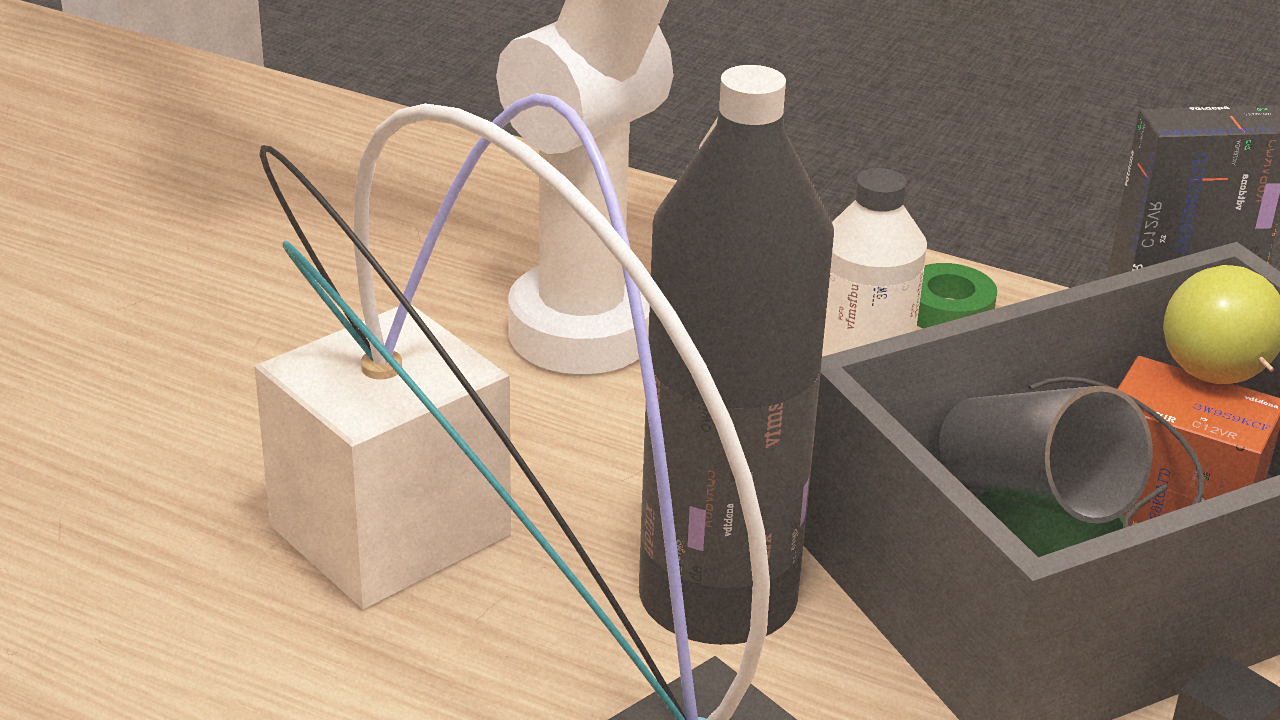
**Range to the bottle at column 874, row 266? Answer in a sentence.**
Relative to the camera, the bottle at column 874, row 266 sits at a depth of 46.7 in.

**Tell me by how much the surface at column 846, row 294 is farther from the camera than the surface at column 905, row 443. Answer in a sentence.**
With the surface at column 905, row 443 set to zero depth, the surface at column 846, row 294 sits at 8.1 in.

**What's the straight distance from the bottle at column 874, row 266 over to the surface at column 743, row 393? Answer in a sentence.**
The vector from the bottle at column 874, row 266 to the surface at column 743, row 393 has a length of 10.2 in.

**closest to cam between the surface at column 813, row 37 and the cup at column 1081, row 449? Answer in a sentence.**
Comparing the surface at column 813, row 37 with the cup at column 1081, row 449, the nearer to the camera is the cup at column 1081, row 449.

